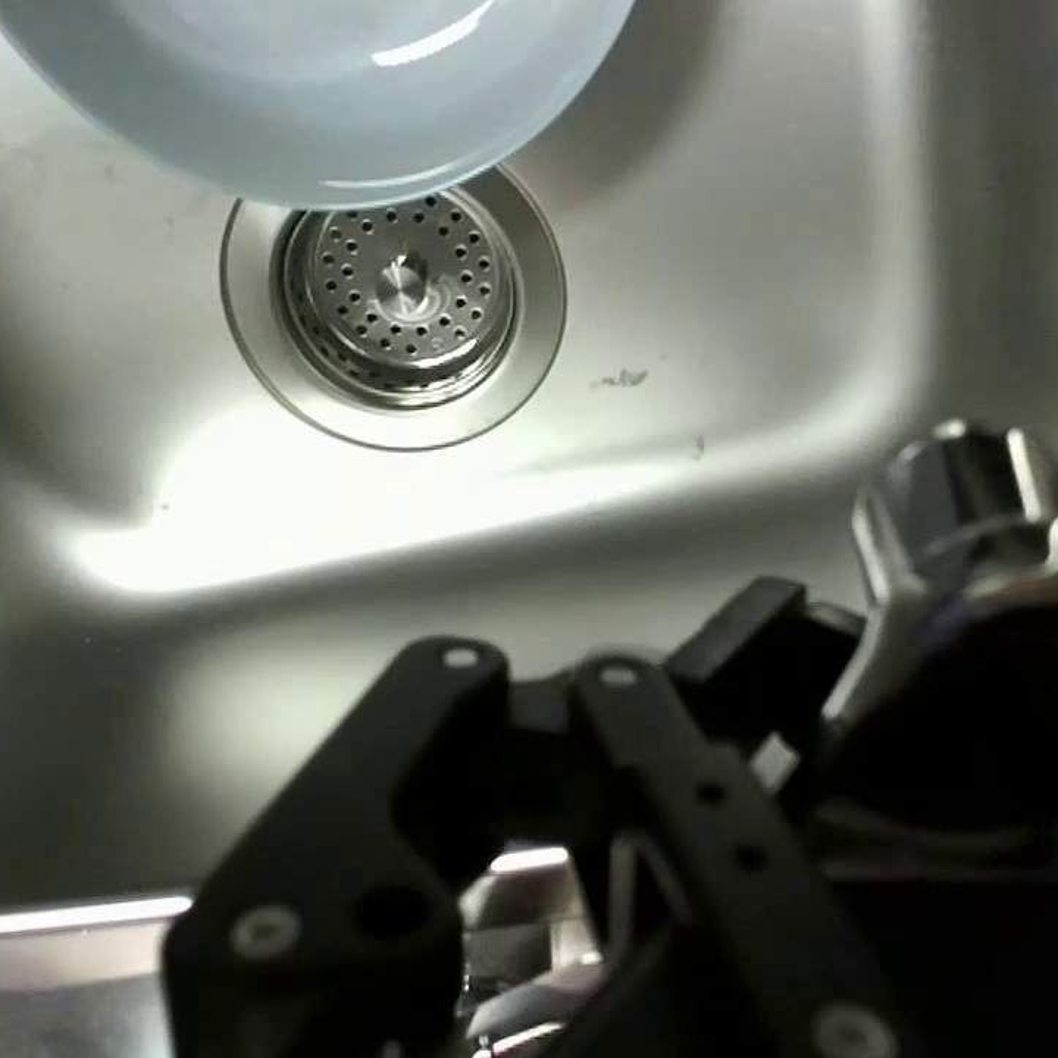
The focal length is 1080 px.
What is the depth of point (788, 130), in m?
0.37
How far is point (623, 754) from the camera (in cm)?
10.8
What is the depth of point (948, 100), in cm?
36.0
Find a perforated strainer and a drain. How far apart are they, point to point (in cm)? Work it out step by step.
Perforated strainer: pixel (403, 287), depth: about 39.6 cm
Drain: pixel (544, 296), depth: about 39.7 cm
Difference in the image plane: about 5.2 cm
Depth difference = 39.7 - 39.6 = 0.1 cm
Total distance = sqrt(difference in the image plane^2 + depth difference^2) = sqrt(5.2^2 + 0.1^2) = 5.2 cm
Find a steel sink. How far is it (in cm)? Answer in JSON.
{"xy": [757, 250], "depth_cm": 38.9}
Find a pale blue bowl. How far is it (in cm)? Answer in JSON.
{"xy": [316, 134], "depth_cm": 34.4}
